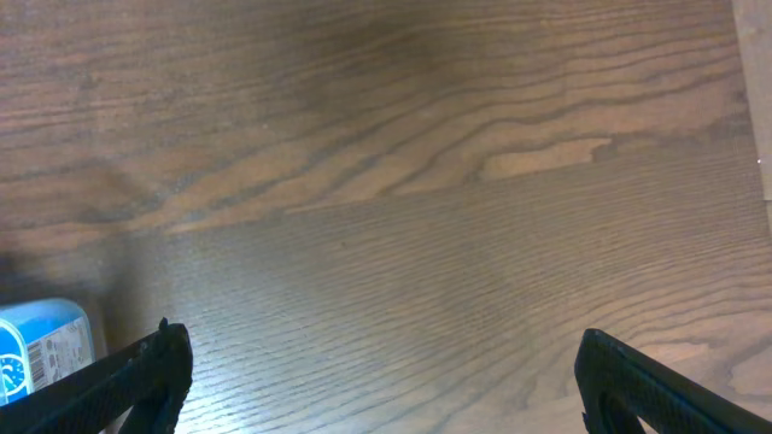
Please estimate how far the barcode lies ahead of the gripper tips along its pointing axis. Report lengths in inches. Roughly is fine.
Answer: 3 in
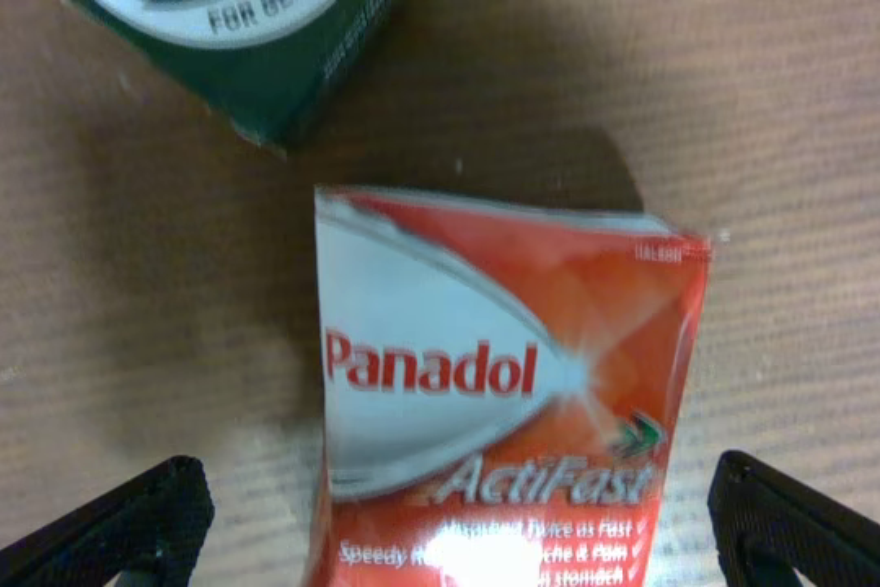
Please estimate how far the dark green Zam-Buk ointment box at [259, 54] lies ahead of the gripper tips along its pointing axis. Report lengths in inches. Roughly is fine.
Answer: 1 in
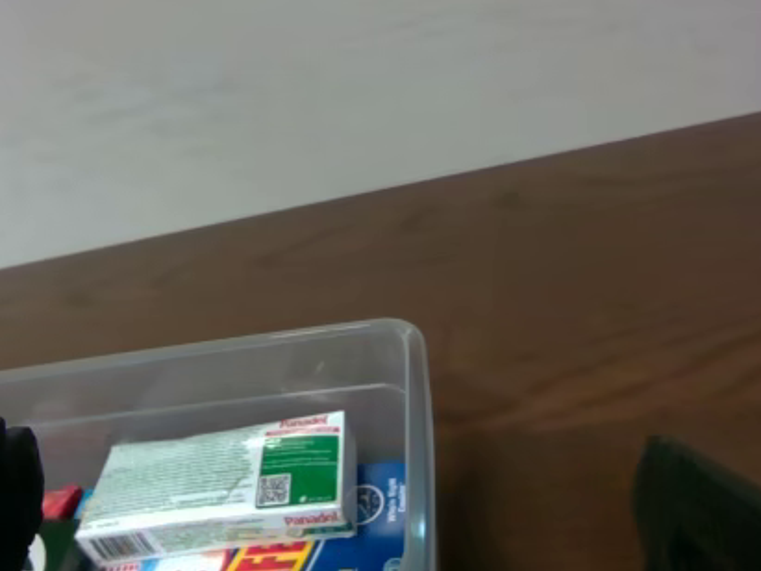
Please estimate how far the white Panadol box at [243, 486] lies ahead of the gripper tips along its pointing axis. Report lengths in inches. Roughly is fine.
Answer: 5 in
